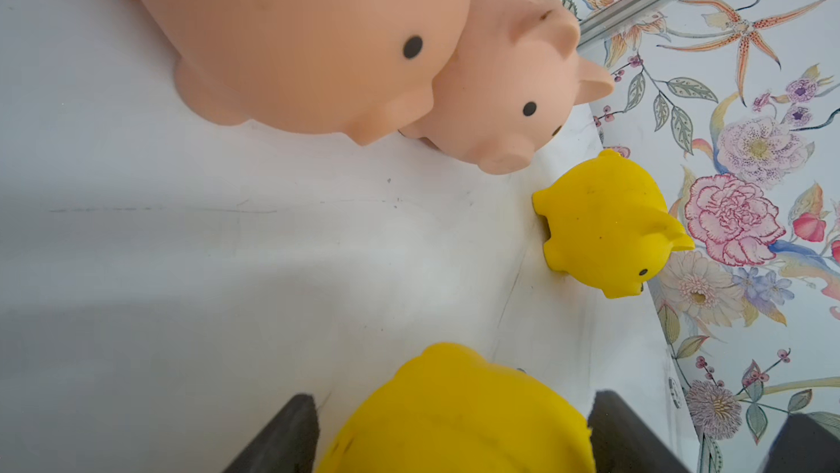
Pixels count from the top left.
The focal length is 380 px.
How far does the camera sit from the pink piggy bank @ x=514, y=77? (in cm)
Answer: About 18.2 centimeters.
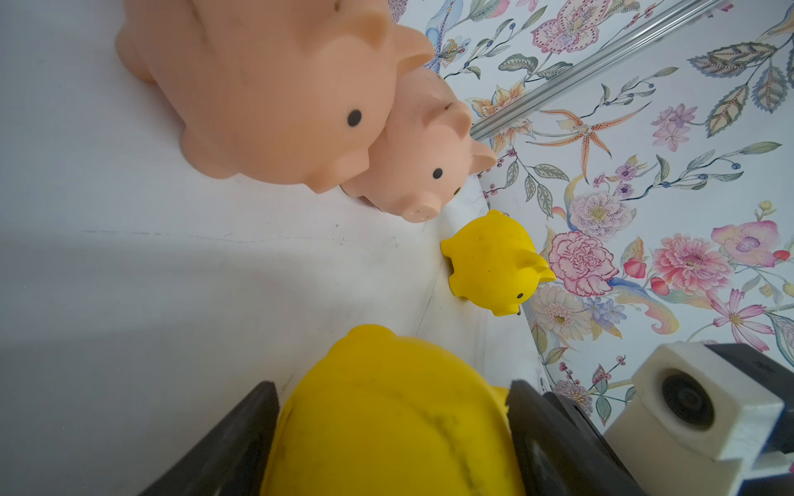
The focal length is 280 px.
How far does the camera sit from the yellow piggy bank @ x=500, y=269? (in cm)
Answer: About 30.7 centimeters.
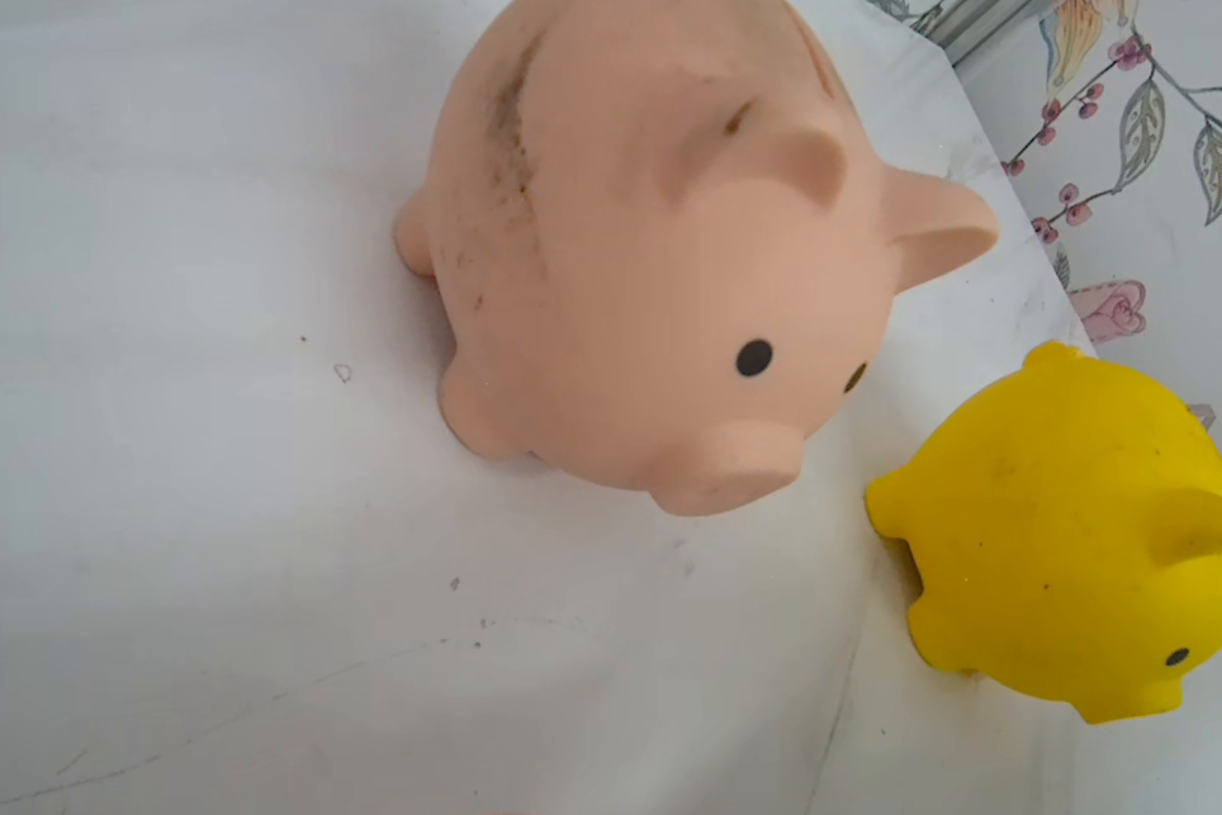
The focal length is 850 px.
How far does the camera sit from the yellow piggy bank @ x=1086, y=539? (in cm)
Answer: About 25.9 centimeters.
